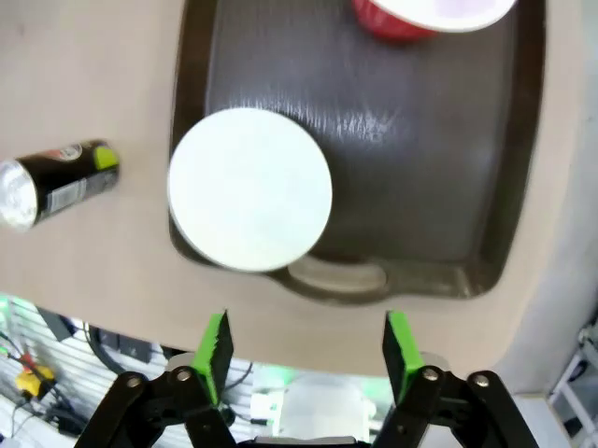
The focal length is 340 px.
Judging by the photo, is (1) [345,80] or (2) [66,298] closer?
(1) [345,80]

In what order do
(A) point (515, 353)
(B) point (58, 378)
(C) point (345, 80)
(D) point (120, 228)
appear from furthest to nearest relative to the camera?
(A) point (515, 353) > (B) point (58, 378) > (D) point (120, 228) > (C) point (345, 80)

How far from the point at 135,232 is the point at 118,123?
0.106 meters

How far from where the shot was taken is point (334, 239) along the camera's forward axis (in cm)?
28.9

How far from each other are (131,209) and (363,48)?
0.250 metres

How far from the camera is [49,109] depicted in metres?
0.263

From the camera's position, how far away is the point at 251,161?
210 millimetres

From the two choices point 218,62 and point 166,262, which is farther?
point 166,262

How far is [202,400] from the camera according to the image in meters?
0.086

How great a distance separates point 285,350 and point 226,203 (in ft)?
0.608

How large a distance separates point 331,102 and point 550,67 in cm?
21.0

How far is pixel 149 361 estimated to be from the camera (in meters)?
0.540

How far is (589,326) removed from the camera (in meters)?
1.367

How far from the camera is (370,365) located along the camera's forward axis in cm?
33.5

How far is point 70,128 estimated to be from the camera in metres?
0.269

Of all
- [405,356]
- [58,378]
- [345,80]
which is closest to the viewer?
[405,356]

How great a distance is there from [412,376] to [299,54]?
9.15 inches

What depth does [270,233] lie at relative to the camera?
0.740 ft

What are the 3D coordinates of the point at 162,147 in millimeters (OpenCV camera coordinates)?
(-124, -74, 272)

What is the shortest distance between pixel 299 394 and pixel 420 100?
0.447 m

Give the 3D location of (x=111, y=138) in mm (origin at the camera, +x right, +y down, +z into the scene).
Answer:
(-178, -87, 272)

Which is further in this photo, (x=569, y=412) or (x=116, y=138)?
(x=569, y=412)

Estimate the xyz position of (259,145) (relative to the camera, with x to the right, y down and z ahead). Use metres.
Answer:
(-0.028, -0.054, 0.206)
